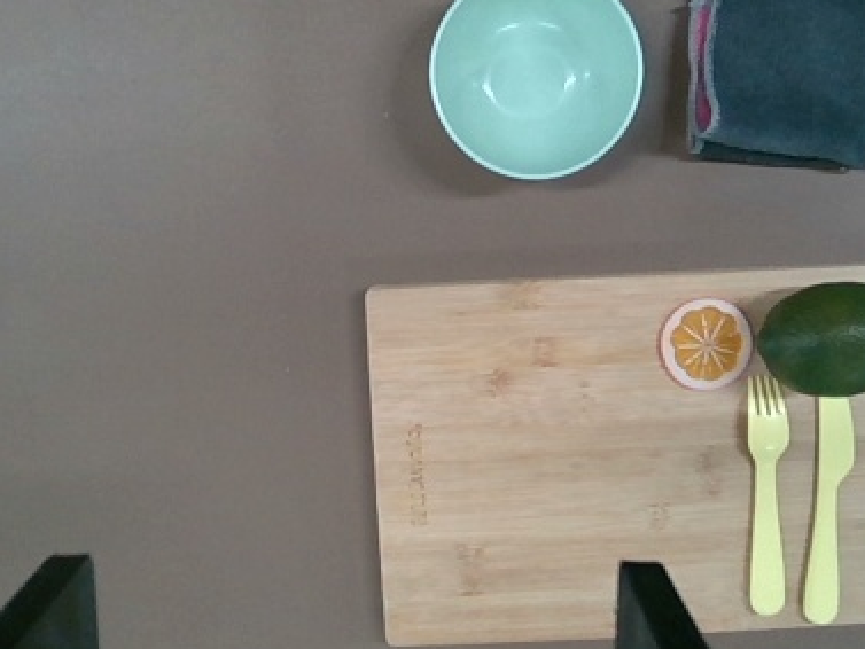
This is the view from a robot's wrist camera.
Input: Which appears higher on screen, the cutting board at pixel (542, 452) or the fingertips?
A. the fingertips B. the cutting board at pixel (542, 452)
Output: B.
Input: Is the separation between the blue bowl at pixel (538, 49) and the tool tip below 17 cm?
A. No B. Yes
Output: A.
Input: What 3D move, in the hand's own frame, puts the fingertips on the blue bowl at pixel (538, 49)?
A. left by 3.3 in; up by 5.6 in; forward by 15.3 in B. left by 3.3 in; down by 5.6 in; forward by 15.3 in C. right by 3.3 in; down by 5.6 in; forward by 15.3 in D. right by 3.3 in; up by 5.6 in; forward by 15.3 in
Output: D.
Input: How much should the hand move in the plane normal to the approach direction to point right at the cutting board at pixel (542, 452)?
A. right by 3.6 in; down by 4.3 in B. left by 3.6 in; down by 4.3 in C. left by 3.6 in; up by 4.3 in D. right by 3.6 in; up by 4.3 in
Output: A.
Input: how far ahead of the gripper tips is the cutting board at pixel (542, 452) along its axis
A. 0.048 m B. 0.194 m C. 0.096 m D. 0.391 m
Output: D.
